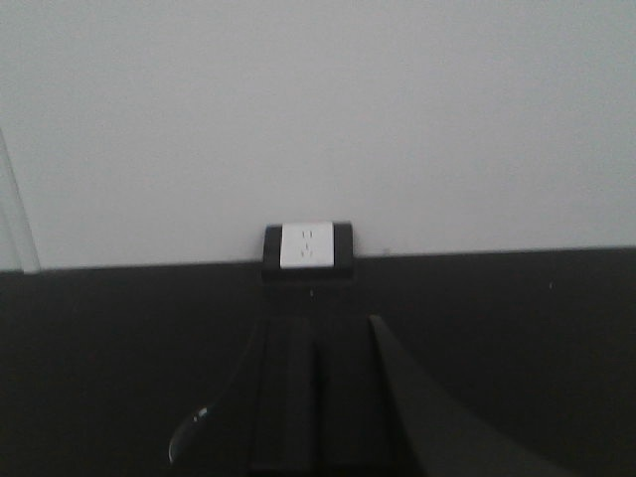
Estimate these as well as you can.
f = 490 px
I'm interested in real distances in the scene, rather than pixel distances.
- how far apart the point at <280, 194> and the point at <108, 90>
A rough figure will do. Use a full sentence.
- The Euclidean distance from the point at <280, 194> to the point at <108, 90> measures 31 centimetres.
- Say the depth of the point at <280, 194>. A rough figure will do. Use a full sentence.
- The distance from the camera to the point at <280, 194> is 81 centimetres.
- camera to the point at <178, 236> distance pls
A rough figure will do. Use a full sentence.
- In camera coordinates, the point at <178, 236> has a depth of 85 centimetres.
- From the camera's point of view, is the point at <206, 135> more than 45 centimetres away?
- yes
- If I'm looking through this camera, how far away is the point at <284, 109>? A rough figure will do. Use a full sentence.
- The point at <284, 109> has a depth from the camera of 77 centimetres.
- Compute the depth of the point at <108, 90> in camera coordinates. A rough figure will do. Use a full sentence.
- The image puts the point at <108, 90> at a depth of 77 centimetres.
